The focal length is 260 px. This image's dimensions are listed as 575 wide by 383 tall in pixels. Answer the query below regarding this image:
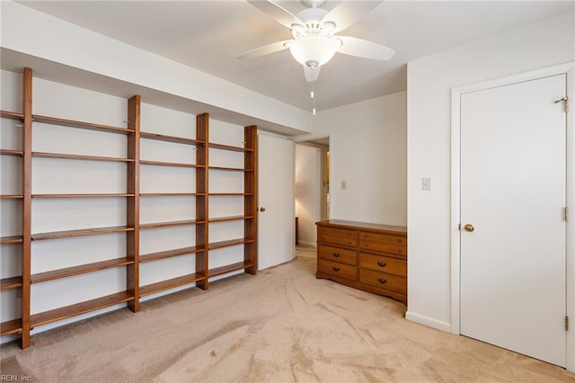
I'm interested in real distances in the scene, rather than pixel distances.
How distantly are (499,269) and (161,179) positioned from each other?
11.2ft

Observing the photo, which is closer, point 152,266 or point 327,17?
point 327,17

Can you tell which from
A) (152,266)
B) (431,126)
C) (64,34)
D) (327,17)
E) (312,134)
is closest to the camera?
(327,17)

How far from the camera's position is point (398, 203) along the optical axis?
347 centimetres

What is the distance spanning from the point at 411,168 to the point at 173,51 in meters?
2.50

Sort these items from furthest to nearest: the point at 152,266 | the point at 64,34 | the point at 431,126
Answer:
the point at 152,266 → the point at 431,126 → the point at 64,34

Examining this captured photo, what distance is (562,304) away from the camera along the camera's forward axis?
6.13ft

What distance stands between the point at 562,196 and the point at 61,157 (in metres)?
3.97

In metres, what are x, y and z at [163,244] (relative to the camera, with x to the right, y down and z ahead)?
(-1.46, 0.63, 3.09)

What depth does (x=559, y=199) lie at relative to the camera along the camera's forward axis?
6.17 ft

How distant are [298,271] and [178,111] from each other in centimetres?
278

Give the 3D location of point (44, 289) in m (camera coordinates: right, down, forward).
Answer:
(-2.12, 0.86, 2.30)

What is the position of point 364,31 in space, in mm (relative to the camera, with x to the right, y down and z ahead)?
(606, -1264, 2076)

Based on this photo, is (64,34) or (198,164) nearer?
(64,34)

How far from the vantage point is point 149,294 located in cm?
271

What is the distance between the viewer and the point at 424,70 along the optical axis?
2.49 meters

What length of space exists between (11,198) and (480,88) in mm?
3814

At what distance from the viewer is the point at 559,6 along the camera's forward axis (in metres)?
1.79

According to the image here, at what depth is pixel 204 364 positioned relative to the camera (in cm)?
187

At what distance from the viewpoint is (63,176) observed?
94.6 inches

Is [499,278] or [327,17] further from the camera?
[499,278]

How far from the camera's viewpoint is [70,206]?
8.03 feet

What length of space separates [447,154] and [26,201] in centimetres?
347
